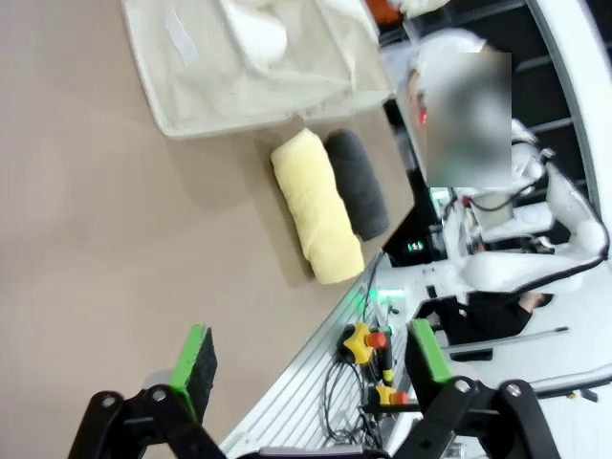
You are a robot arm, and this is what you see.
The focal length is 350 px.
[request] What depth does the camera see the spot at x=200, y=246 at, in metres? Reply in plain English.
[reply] It's 0.363 m away.
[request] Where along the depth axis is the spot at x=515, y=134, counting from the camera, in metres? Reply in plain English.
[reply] The spot at x=515, y=134 sits about 0.967 m away.
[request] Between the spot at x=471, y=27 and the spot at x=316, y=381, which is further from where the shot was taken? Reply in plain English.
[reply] The spot at x=471, y=27 is the farther one.
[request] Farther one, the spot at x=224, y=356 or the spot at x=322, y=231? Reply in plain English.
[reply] The spot at x=322, y=231 is further.
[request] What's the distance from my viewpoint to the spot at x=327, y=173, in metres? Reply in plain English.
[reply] Approximately 0.483 m.
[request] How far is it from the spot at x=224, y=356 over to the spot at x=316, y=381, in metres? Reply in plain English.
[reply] Looks like 0.427 m.
